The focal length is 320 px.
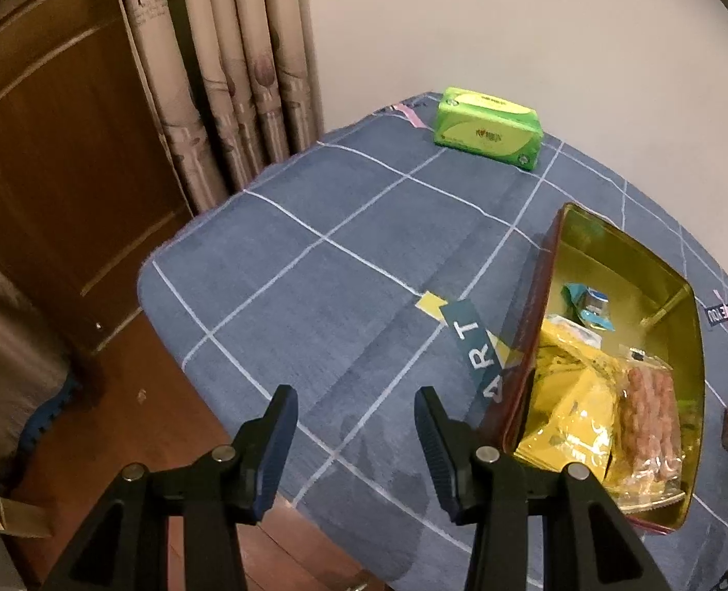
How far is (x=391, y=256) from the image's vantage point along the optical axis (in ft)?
0.847

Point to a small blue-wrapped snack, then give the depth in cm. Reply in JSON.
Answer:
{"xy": [590, 306], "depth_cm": 20.0}

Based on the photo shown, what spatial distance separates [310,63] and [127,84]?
0.469m

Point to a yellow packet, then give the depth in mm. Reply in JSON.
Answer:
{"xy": [572, 406], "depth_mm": 133}

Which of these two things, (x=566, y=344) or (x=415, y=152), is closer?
(x=566, y=344)

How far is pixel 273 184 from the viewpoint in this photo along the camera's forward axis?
12.66 inches

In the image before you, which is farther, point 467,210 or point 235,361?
point 467,210

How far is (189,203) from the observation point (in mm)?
674

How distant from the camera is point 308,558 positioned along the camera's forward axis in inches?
19.30

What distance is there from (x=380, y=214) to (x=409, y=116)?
0.240 metres

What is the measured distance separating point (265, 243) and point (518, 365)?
224 millimetres

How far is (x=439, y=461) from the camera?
7.8 cm

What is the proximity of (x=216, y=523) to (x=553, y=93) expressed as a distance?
1.996ft

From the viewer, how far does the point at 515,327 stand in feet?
0.720

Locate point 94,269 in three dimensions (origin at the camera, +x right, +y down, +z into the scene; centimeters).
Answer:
(-75.4, -8.4, 64.5)

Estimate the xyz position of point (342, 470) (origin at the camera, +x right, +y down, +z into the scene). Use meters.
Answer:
(-0.012, 0.101, 0.163)

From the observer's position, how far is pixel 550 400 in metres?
0.140

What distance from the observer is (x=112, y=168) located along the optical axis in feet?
1.830

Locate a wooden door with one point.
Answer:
[36, 159]

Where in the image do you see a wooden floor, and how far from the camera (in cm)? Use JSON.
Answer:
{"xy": [165, 406], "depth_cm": 67.7}

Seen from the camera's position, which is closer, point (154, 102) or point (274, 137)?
point (154, 102)

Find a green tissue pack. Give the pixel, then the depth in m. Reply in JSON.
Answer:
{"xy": [487, 128], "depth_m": 0.324}
